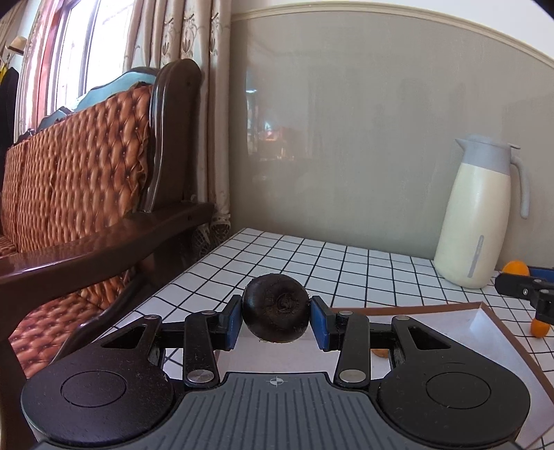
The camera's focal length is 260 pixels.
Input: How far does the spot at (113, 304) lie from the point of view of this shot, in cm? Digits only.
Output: 40.4
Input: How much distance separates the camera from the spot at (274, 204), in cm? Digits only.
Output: 61.3
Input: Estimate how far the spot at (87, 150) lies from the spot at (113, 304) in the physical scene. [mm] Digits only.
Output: 411
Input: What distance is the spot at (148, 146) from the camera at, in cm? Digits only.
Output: 45.7
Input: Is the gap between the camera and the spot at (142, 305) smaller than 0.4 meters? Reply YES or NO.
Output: YES
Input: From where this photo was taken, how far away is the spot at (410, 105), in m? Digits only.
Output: 0.434
